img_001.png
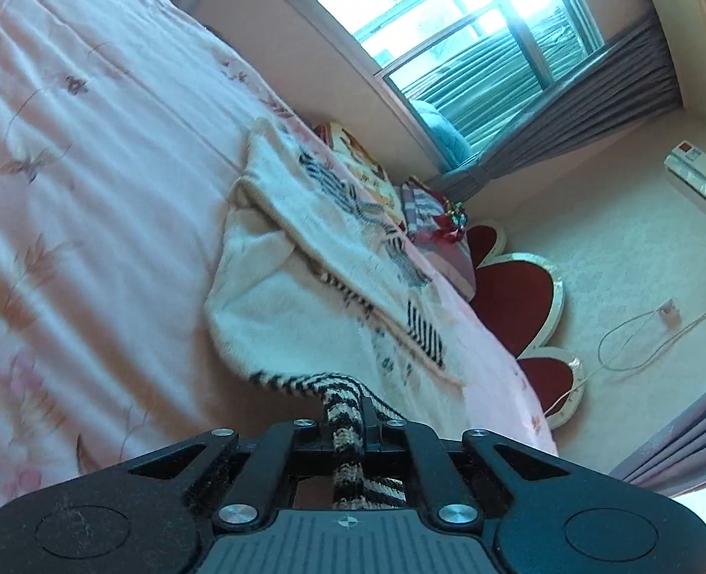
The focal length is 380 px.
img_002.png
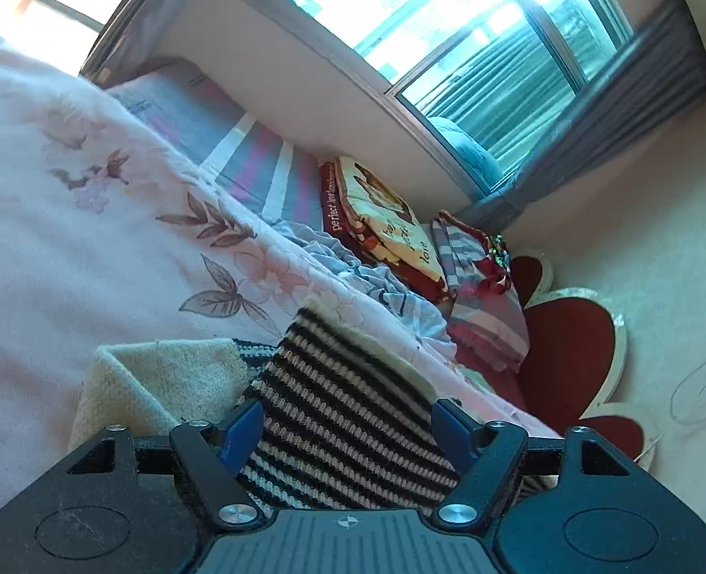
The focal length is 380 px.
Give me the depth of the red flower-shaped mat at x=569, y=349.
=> 150.5 cm
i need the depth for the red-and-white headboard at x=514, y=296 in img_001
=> 191.7 cm
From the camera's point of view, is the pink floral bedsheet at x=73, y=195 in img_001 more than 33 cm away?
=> Nope
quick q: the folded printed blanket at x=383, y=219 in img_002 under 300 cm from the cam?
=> Yep
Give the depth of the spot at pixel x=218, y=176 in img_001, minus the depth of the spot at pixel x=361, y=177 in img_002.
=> -120.1 cm
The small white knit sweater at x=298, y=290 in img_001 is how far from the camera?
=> 28.9 cm
